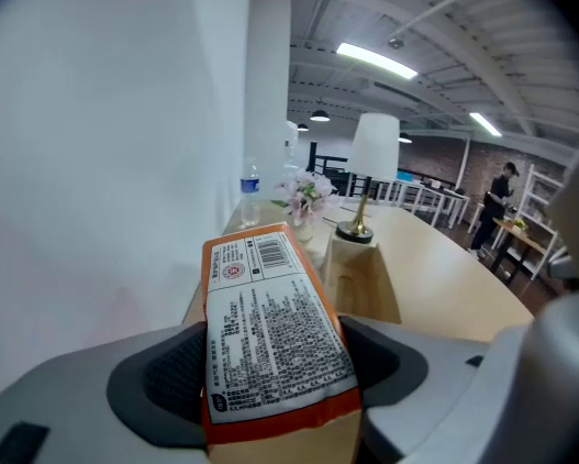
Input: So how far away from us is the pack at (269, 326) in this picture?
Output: 77 mm
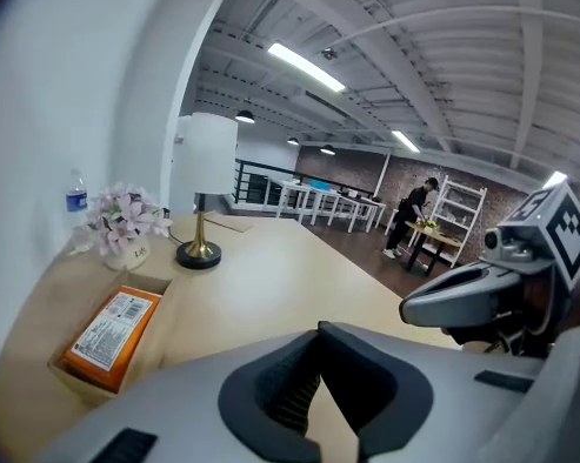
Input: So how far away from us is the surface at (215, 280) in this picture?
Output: 434 mm
